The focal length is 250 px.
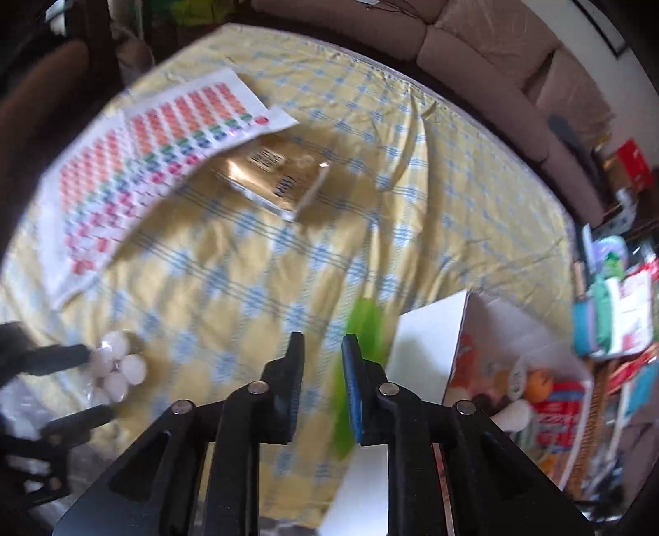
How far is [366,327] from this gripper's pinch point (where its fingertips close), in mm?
49

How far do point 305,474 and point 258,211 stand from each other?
0.180 metres

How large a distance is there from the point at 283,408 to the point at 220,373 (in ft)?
0.258

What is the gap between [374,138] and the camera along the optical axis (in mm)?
231

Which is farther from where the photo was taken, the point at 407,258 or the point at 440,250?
the point at 440,250

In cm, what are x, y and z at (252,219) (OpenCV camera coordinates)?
(-4.8, -3.7, 16.4)

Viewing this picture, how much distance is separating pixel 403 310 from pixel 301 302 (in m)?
0.079

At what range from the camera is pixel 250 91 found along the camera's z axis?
192 mm

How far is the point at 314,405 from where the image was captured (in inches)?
5.67

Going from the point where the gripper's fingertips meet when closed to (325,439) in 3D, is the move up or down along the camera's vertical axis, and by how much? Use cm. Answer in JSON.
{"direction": "down", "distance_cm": 7.0}

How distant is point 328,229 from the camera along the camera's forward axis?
0.181 meters

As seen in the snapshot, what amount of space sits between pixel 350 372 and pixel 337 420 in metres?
0.077

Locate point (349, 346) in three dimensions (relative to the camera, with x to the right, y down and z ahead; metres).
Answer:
(0.011, 0.033, 0.110)

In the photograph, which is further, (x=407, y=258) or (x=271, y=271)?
(x=407, y=258)

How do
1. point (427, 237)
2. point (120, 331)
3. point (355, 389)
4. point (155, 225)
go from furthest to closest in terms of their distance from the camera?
point (427, 237), point (155, 225), point (120, 331), point (355, 389)

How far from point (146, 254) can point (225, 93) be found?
0.164m

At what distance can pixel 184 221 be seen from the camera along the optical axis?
147mm

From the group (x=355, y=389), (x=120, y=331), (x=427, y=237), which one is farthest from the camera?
(x=427, y=237)

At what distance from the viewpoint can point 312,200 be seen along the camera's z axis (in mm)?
183

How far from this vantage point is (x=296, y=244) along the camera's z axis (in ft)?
0.555

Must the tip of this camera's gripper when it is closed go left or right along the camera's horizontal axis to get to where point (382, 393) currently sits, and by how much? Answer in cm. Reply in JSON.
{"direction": "right", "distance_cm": 1.9}

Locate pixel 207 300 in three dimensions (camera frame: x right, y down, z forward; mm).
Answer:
(-69, 16, 140)

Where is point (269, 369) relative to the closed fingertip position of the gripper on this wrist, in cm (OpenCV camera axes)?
(-2.1, -0.1, -4.2)

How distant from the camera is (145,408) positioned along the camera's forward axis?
0.107 meters

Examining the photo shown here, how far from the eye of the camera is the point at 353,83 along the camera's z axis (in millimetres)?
256

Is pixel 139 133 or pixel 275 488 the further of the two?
pixel 139 133

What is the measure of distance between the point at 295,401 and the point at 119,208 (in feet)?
0.547
